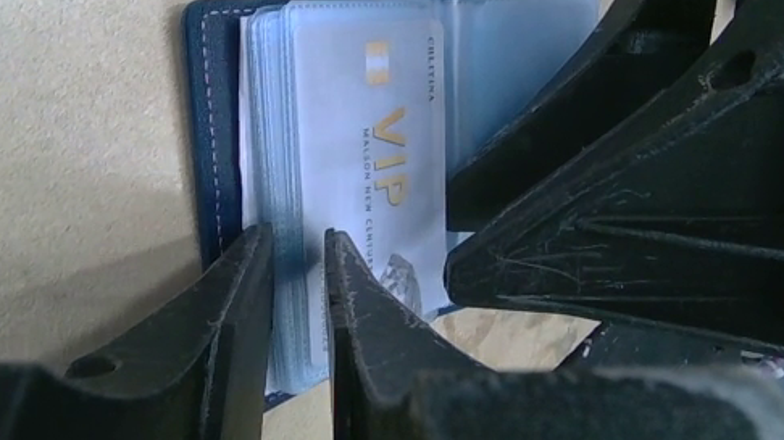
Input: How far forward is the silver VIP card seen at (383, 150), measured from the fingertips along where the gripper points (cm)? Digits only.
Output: 2.5
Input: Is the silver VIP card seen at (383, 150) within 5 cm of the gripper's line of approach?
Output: yes
